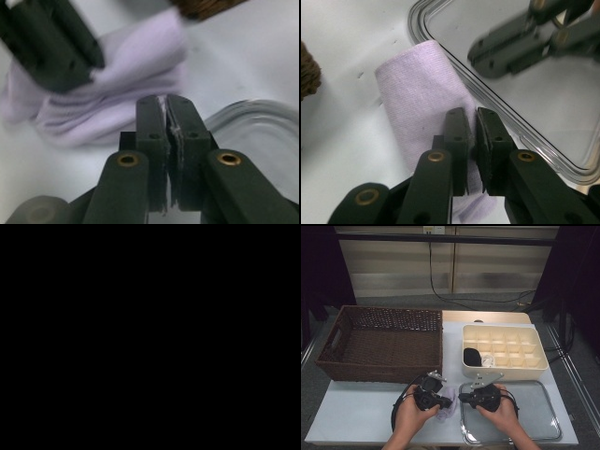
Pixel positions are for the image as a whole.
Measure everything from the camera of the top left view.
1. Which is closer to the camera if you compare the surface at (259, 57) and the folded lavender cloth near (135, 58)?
folded lavender cloth near (135, 58)
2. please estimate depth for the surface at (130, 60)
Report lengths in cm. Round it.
10
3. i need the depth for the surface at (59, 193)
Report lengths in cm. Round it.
13
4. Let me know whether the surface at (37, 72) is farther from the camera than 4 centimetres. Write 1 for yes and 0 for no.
1
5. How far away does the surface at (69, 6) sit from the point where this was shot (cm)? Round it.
10
